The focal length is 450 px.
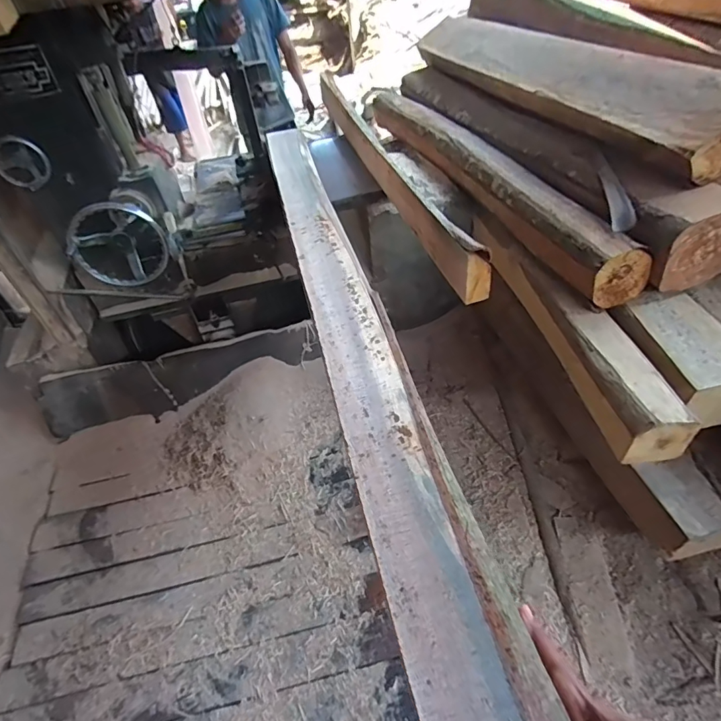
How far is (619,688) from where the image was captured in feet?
3.881

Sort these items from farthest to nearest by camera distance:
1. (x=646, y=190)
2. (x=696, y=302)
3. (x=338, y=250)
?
(x=646, y=190), (x=696, y=302), (x=338, y=250)

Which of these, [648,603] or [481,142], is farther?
[481,142]

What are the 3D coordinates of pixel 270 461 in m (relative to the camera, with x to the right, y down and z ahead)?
(-0.347, 0.391, 1.752)

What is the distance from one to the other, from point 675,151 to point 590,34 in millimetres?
1283

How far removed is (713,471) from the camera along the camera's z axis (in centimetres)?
127.5

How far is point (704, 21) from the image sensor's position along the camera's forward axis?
2.045 m

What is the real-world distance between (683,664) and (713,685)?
0.066 m

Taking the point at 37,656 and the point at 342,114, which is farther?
the point at 342,114

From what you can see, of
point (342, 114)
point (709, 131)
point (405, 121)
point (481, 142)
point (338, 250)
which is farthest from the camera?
point (405, 121)

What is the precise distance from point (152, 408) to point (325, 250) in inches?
52.79

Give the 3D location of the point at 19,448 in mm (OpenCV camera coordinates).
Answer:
(-1429, 370, 1895)

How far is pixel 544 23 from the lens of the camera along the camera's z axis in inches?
89.62

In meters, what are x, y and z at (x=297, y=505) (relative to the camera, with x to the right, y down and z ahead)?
(-0.229, 0.531, 1.654)

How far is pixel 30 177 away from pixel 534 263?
165.1 cm

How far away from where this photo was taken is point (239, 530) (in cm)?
161.0

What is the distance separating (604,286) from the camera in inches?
48.41

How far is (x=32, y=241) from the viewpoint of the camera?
1.678 meters

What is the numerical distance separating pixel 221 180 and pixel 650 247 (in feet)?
5.209

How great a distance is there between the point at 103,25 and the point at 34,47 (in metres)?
0.197

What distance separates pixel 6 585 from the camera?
1.554 meters

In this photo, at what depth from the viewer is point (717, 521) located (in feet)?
3.703

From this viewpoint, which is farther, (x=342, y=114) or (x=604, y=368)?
(x=342, y=114)
